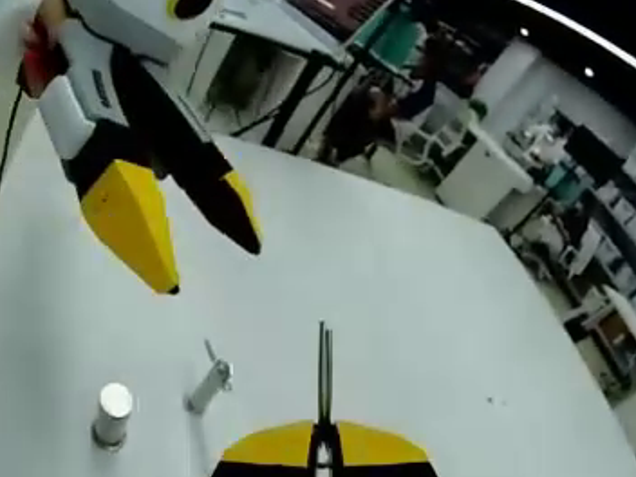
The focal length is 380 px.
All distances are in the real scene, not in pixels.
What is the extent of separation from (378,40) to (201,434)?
1906mm

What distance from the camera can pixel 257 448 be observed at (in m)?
0.085

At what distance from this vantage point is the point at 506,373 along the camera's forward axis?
1.776ft

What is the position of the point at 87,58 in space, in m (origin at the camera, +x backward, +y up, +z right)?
(-0.132, 0.080, -0.100)

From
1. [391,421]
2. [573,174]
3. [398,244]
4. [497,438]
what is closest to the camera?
[391,421]

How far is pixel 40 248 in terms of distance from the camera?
27.0 cm

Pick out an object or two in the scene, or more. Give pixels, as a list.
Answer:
- loose cotter pin [324, 373]

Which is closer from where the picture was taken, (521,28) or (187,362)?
(187,362)

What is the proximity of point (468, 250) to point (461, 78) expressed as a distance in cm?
548.6

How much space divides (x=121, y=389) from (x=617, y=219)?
5.898m

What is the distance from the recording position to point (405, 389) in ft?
1.297

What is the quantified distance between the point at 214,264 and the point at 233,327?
2.99 inches

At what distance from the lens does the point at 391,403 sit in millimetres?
370

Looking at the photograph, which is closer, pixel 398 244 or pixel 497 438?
pixel 497 438

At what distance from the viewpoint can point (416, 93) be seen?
2.341 meters

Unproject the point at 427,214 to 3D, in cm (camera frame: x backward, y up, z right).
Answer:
(-83.8, 5.6, 24.6)

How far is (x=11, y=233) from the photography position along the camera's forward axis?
0.258m

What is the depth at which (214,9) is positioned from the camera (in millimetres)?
174
